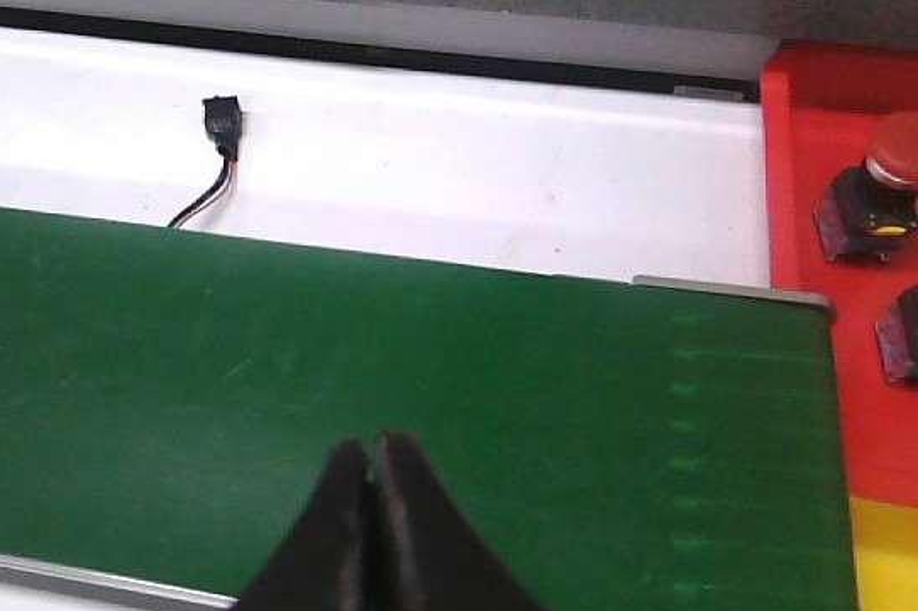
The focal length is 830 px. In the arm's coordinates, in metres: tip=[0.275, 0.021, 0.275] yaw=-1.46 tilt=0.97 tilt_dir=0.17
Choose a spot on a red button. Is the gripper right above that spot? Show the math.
Red button: at (871, 202)
Spot straight below the gripper: below the image
Gap right in the image ≈ 0.206 m
Gap up in the image ≈ 0.205 m
Image right, in the arm's axes = (cos(yaw), sin(yaw)) = (cos(-1.46), sin(-1.46)) = (0.111, -0.994)
Image up, in the arm's axes = (-sin(yaw), cos(yaw)) = (0.994, 0.111)
Move = gap right × image right + gap up × image up = 0.206 × (0.111, -0.994) + 0.205 × (0.994, 0.111) = (0.227, -0.182) m
New position = tip + move = (0.275, 0.021) + (0.227, -0.182) = (0.502, -0.161) m
Length of the move = √(0.227² + (-0.182)²) = 0.291 m
Lined up (within 0.02 m)? 0.291 ≥ 0.02, so no
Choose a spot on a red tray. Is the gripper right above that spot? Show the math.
Red tray: at (810, 227)
Spot straight below the gripper: below the image
Gap right in the image ≈ 0.197 m
Gap up in the image ≈ 0.222 m
Image right, in the arm's axes = (cos(yaw), sin(yaw)) = (cos(-1.46), sin(-1.46)) = (0.111, -0.994)
Image up, in the arm's axes = (-sin(yaw), cos(yaw)) = (0.994, 0.111)
Move = gap right × image right + gap up × image up = 0.197 × (0.111, -0.994) + 0.222 × (0.994, 0.111) = (0.243, -0.171) m
New position = tip + move = (0.275, 0.021) + (0.243, -0.171) = (0.518, -0.150) m
Length of the move = √(0.243² + (-0.171)²) = 0.297 m
Lined up (within 0.02 m)? 0.297 ≥ 0.02, so no
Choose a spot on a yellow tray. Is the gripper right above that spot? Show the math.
Yellow tray: at (884, 598)
Spot straight below the gripper: below the image
Gap right in the image ≈ 0.179 m
Gap up in the image ≈ 0.045 m
Image right, in the arm's axes = (cos(yaw), sin(yaw)) = (cos(-1.46), sin(-1.46)) = (0.111, -0.994)
Image up, in the arm's axes = (-sin(yaw), cos(yaw)) = (0.994, 0.111)
Move = gap right × image right + gap up × image up = 0.179 × (0.111, -0.994) + 0.045 × (0.994, 0.111) = (0.065, -0.173) m
New position = tip + move = (0.275, 0.021) + (0.065, -0.173) = (0.340, -0.152) m
Length of the move = √(0.065² + (-0.173)²) = 0.185 m
Lined up (within 0.02 m)? 0.185 ≥ 0.02, so no
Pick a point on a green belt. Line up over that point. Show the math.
Green belt: at (258, 379)
Spot straight below the gripper: below the image
Gap right in the image ≈ -0.067 m
Gap up in the image ≈ 0.116 m
Image right, in the arm's axes = (cos(yaw), sin(yaw)) = (cos(-1.46), sin(-1.46)) = (0.111, -0.994)
Image up, in the arm's axes = (-sin(yaw), cos(yaw)) = (0.994, 0.111)
Move = gap right × image right + gap up × image up = -0.067 × (0.111, -0.994) + 0.116 × (0.994, 0.111) = (0.108, 0.079) m
New position = tip + move = (0.275, 0.021) + (0.108, 0.079) = (0.383, 0.100) m
Length of the move = √(0.108² + 0.079²) = 0.134 m
Lined up before the move (within 0.02 m)? 0.134 ≥ 0.02, so no
